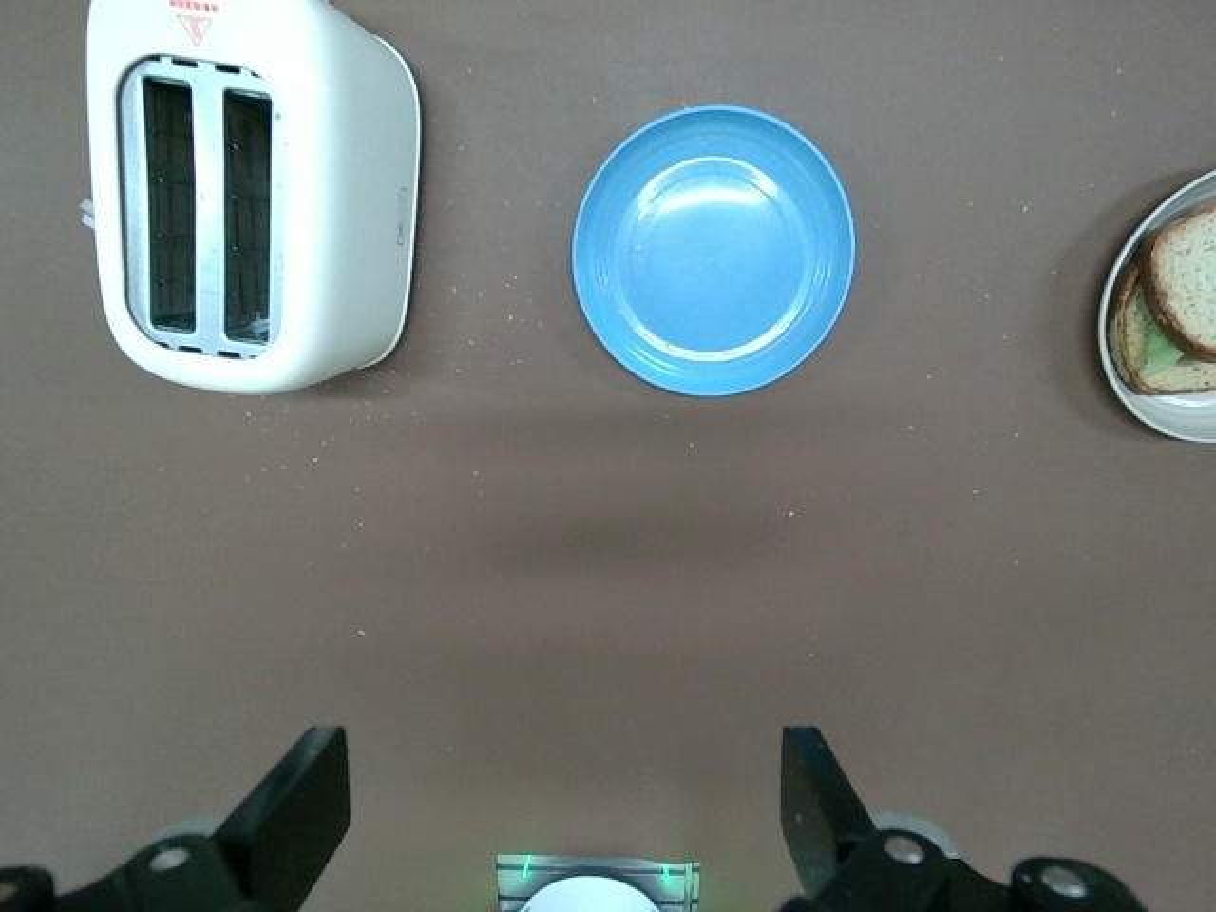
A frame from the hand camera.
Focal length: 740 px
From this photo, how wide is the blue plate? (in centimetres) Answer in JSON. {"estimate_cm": 19.7}
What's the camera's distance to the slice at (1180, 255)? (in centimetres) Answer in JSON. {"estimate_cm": 48.3}
